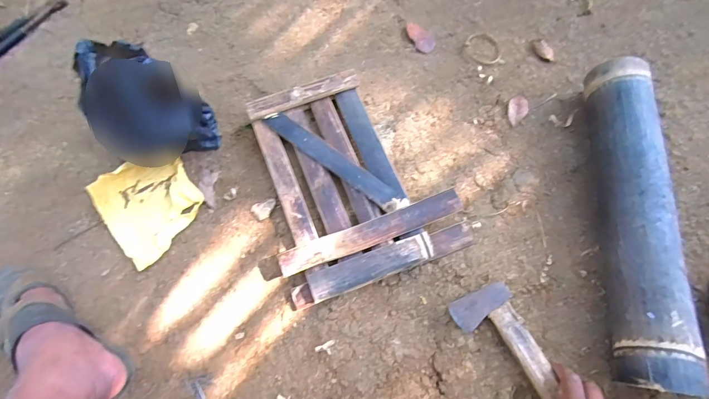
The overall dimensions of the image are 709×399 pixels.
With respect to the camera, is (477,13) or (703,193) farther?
(477,13)

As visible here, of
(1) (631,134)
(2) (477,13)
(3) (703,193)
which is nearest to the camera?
(1) (631,134)

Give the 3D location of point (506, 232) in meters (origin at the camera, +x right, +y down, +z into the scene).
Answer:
(0.241, 0.053, 0.602)

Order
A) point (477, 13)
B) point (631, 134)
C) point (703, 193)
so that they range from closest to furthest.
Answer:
point (631, 134) → point (703, 193) → point (477, 13)

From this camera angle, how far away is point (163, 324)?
1.894 ft

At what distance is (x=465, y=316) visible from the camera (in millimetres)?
538

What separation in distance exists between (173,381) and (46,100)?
587 mm

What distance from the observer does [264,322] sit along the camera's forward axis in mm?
570

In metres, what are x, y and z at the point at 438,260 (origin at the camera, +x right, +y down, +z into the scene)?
(0.132, 0.095, 0.591)

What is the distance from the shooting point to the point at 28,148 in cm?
70.0

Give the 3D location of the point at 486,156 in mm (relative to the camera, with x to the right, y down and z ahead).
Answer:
(224, -73, 644)

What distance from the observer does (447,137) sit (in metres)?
0.660

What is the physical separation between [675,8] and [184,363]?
1.089m

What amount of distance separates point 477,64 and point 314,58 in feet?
1.005

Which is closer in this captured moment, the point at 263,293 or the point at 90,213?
the point at 263,293

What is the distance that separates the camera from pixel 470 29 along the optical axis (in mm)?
733

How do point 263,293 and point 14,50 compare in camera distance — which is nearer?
point 263,293

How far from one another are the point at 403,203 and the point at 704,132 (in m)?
0.540

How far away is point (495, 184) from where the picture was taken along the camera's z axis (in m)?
0.622

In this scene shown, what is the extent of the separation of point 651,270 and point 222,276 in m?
0.600

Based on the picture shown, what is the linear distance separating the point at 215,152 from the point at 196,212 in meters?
0.115

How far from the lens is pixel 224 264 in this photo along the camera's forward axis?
1.984 ft

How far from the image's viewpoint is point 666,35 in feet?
2.343
